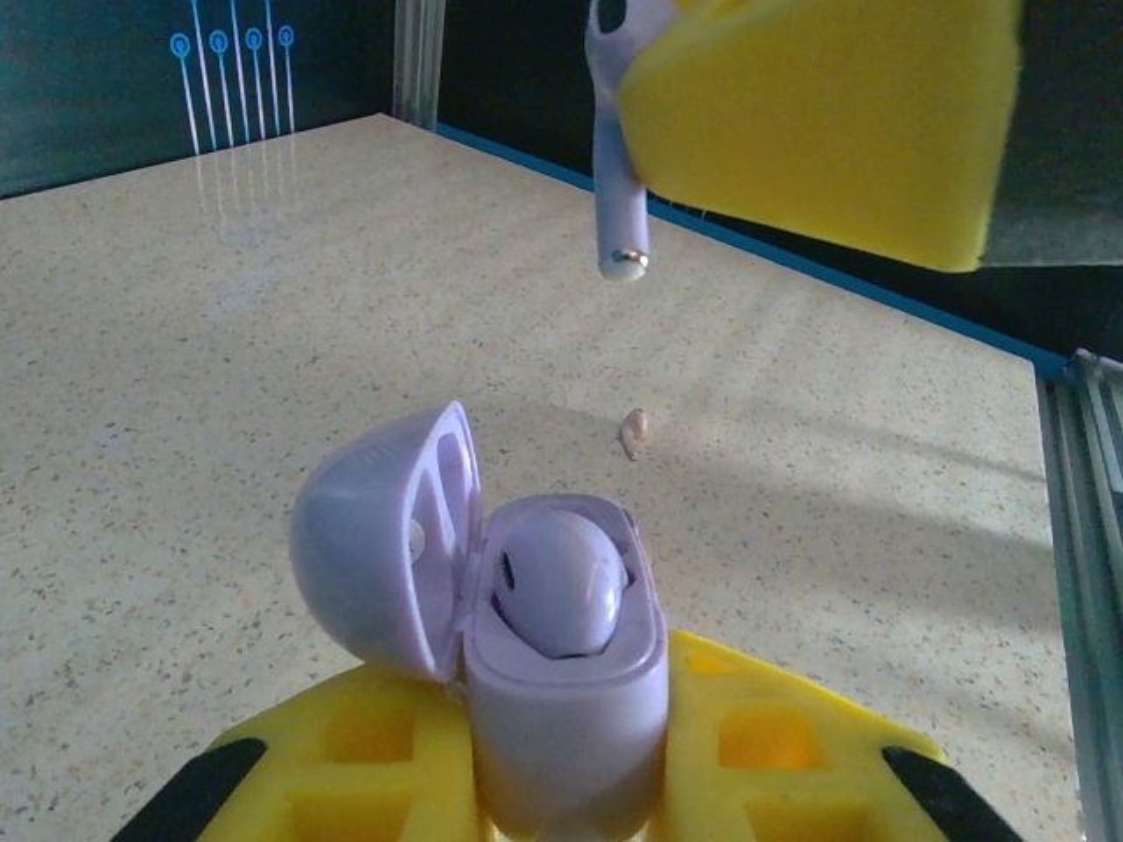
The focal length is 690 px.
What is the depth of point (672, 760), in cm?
6.0
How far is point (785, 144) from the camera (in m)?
0.069
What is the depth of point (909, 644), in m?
0.315
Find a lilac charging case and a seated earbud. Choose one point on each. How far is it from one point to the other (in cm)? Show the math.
Lilac charging case: at (395, 548), depth ~ 5.7 cm
Seated earbud: at (558, 569), depth ~ 6.5 cm
Gap in the image plane ~ 1.4 cm
Depth gap = 6.5 - 5.7 = 0.8 cm
Distance = sqrt(gap in the image plane**2 + depth gap**2) = sqrt(1.4**2 + 0.8**2) = 1.6 cm
